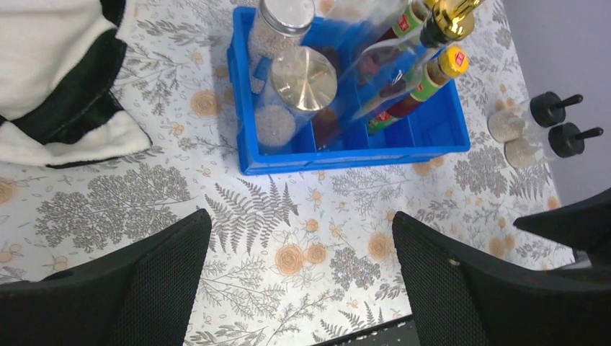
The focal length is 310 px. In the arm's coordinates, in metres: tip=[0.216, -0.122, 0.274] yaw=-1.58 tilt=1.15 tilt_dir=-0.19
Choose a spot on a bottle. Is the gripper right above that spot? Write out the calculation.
Bottle: pixel (448, 66)
Spot straight below the gripper: (226, 239)
Error right in the picture ≈ 0.197 m
Error up in the picture ≈ 0.179 m
Picture right, in the arm's axes = (cos(yaw), sin(yaw)) = (cos(-1.58), sin(-1.58)) = (-0.009, -1.000)
Picture up, in the arm's axes = (-sin(yaw), cos(yaw)) = (1.000, -0.009)
Move = error right × picture right + error up × picture up = 0.197 × (-0.009, -1.000) + 0.179 × (1.000, -0.009) = (0.177, -0.199) m
New position = tip + move = (0.216, -0.122) + (0.177, -0.199) = (0.393, -0.321) m
Length of the move = √(0.177² + (-0.199)²) = 0.266 m
Lined up (within 0.02 m)? 0.266 ≥ 0.02, so no
